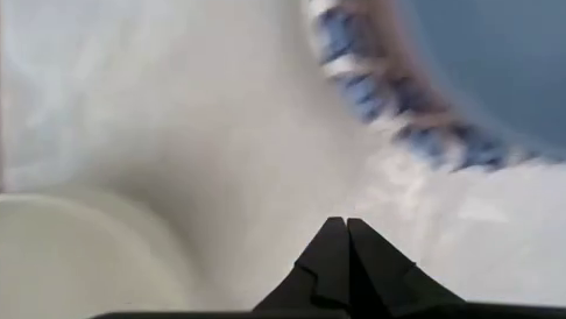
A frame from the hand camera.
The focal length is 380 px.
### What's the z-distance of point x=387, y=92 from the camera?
Around 17.5 cm.

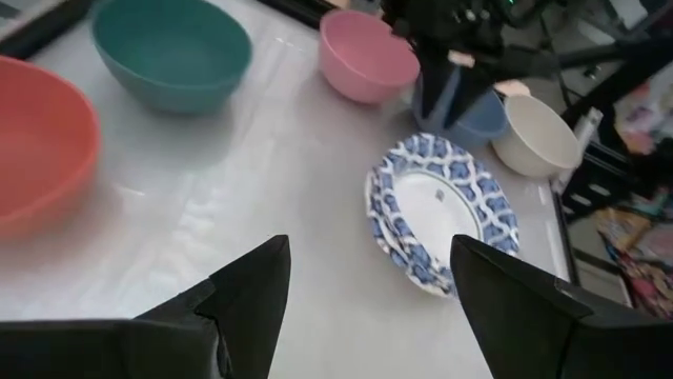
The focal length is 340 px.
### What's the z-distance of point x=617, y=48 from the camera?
Around 66.1 cm.

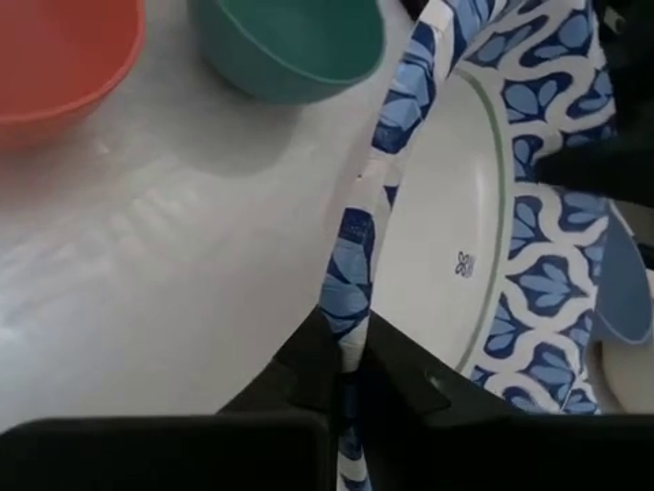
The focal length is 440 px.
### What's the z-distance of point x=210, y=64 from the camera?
Around 33.6 cm.

